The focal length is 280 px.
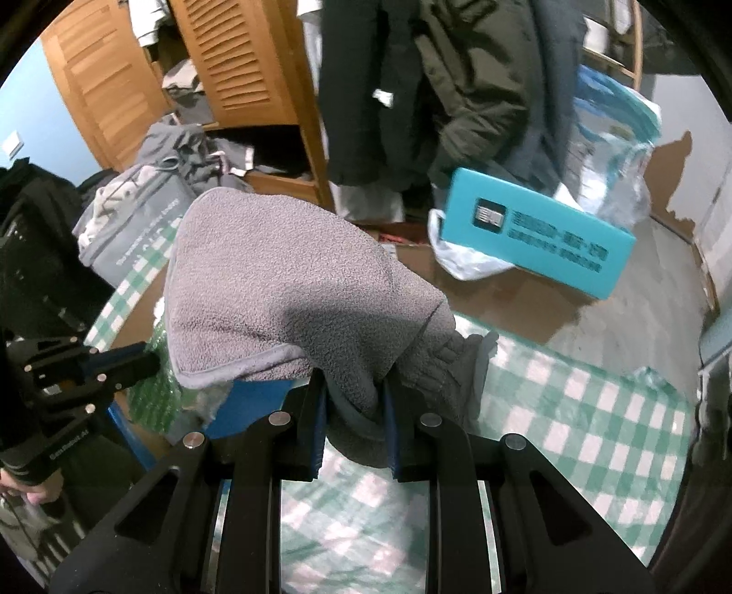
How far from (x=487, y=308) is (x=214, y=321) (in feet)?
1.976

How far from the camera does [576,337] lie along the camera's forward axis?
2.084 ft

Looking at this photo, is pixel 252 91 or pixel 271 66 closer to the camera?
pixel 271 66

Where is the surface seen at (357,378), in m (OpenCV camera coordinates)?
(0.001, 0.031, 0.104)

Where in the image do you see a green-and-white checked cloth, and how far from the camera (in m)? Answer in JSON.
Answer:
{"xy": [572, 411], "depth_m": 0.245}

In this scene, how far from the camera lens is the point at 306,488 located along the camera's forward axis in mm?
250

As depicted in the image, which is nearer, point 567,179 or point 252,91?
point 567,179

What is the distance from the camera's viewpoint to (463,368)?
134 mm

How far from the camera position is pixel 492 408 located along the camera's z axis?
0.277 m

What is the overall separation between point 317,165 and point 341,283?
0.755 meters

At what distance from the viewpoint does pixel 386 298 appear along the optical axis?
4.46 inches

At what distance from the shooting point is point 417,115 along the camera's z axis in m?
0.425

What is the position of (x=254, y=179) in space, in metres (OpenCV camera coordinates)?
(-0.373, -0.430, 0.940)

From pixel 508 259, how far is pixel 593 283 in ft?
0.556

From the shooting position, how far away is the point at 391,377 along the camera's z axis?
0.106 m

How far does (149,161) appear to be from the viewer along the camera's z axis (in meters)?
0.680

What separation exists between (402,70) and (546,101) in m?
0.245
